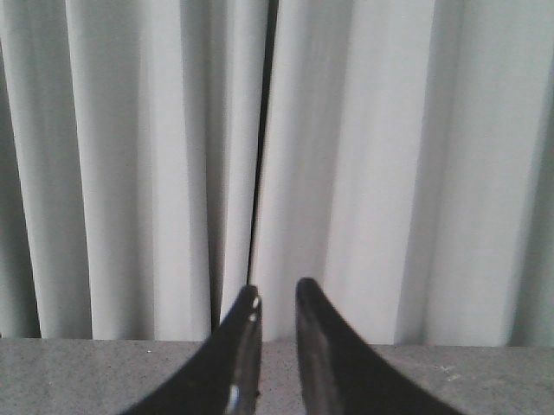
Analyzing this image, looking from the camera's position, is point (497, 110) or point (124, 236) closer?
point (497, 110)

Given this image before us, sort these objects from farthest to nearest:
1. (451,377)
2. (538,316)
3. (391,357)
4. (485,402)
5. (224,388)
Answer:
(538,316) → (391,357) → (451,377) → (485,402) → (224,388)

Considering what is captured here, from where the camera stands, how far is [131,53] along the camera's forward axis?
0.593m

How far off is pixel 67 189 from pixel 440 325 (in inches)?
24.70

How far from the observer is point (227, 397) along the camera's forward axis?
0.211ft

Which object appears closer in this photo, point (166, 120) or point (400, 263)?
point (166, 120)

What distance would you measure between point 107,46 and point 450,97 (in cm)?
47.8

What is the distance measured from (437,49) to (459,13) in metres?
0.060

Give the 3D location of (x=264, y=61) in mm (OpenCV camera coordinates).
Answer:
(-14, -188, 592)

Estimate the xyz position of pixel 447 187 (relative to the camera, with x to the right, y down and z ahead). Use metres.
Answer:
(0.263, -0.016, 0.648)

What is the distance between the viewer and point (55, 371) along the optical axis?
0.599 meters

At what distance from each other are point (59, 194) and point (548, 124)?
2.352 ft

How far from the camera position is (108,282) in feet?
2.154

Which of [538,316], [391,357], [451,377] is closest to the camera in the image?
[451,377]

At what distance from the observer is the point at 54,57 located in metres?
0.590

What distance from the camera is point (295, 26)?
55.4 centimetres

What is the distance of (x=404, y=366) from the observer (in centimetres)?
62.1

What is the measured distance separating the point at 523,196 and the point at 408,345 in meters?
0.284

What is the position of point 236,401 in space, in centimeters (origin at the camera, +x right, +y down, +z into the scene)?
(-0.6, 3.1, 6.4)

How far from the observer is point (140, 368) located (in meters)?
0.609

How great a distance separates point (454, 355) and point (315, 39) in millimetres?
505

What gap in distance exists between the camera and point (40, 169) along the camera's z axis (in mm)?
626

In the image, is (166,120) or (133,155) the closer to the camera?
(166,120)
